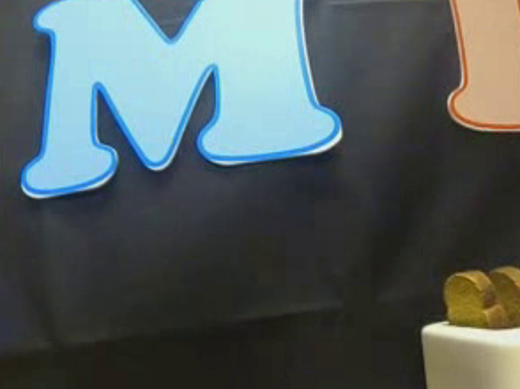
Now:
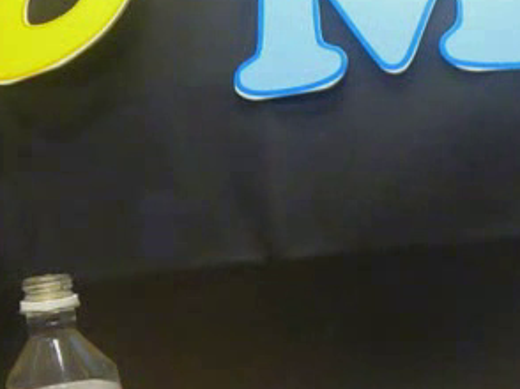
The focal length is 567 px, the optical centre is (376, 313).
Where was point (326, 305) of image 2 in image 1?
[103, 385]
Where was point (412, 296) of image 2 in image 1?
[178, 374]
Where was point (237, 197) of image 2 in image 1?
[23, 287]
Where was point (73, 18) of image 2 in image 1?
out of view
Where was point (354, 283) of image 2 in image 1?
[126, 365]
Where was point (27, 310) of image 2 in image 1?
out of view
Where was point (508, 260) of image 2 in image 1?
[261, 337]
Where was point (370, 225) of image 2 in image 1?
[136, 311]
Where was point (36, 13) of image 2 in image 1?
out of view
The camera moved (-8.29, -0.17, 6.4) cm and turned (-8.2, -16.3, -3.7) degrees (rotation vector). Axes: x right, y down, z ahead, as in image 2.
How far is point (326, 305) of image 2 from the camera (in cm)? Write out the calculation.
Match in image 1: (103, 385)
Lens distortion: too large to triangulate
Estimated depth ≈ 60.6 cm
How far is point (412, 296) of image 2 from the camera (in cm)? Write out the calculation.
Match in image 1: (178, 374)
Lens distortion: too large to triangulate
Estimated depth ≈ 59.3 cm
